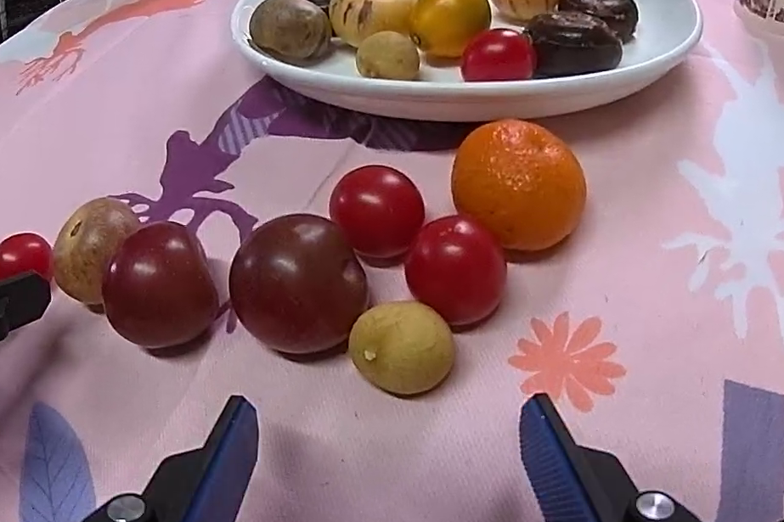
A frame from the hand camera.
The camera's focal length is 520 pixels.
If an object sitting exactly at the photo's centre swapped places with the orange located at <518, 179>, which way would the orange located at <518, 179> move, left or right?
left
A crop window is centered on the small tan fruit located at <386, 53>. To re-center it on the orange located at <518, 179>, which way should it slide, left or right?
right
